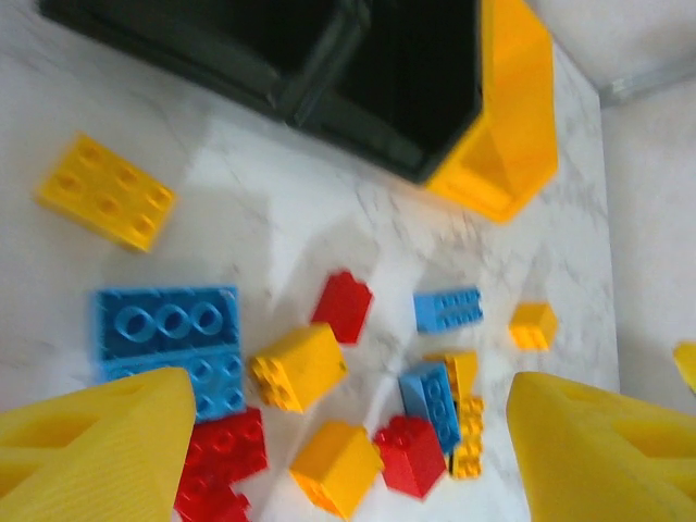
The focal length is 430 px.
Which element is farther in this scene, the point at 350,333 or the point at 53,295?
the point at 350,333

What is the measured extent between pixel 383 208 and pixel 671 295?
56.4cm

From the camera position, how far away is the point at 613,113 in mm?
751

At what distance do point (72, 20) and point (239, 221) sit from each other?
0.384 feet

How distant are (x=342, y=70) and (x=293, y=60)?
2.9 cm

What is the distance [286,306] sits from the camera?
0.853ft

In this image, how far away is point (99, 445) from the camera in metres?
0.06

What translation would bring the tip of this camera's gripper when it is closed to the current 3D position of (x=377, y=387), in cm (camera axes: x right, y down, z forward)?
(2.1, 6.1, 20.7)

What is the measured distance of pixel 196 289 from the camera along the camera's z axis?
201mm

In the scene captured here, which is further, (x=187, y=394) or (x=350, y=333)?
(x=350, y=333)

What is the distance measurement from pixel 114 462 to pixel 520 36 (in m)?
0.46

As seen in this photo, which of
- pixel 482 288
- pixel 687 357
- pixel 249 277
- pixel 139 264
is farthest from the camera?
pixel 482 288

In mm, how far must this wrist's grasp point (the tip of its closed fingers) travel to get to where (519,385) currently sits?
36

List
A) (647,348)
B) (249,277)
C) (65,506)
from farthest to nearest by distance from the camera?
(647,348) → (249,277) → (65,506)

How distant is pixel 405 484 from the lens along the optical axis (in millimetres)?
279

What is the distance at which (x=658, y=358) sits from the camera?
2.074ft

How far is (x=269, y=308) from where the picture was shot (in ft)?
0.83

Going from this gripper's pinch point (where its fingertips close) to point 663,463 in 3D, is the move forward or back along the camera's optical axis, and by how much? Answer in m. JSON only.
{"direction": "back", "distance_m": 0.037}

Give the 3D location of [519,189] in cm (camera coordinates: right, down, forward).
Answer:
(15.8, -6.3, 38.7)

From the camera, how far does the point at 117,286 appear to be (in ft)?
0.65

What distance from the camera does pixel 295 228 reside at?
10.68 inches

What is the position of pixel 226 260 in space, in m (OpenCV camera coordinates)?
(-0.067, 0.001, 0.238)

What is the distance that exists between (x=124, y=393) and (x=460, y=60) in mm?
312

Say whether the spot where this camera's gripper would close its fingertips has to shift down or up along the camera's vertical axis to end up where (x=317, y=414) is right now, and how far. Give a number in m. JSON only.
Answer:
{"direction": "down", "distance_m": 0.067}

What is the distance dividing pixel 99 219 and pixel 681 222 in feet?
2.55

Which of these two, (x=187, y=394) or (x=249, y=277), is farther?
(x=249, y=277)

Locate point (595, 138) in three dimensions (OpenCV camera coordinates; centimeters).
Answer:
(41.1, -19.9, 69.6)
